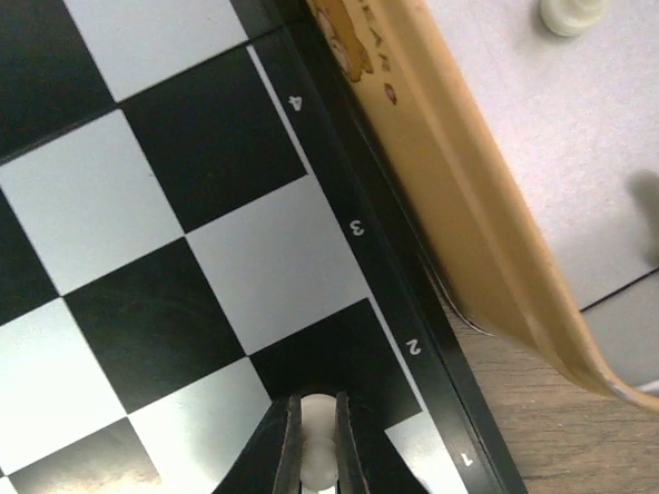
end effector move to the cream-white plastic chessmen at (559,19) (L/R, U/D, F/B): 0.060 metres to the right, 0.082 metres up, 0.053 metres forward.
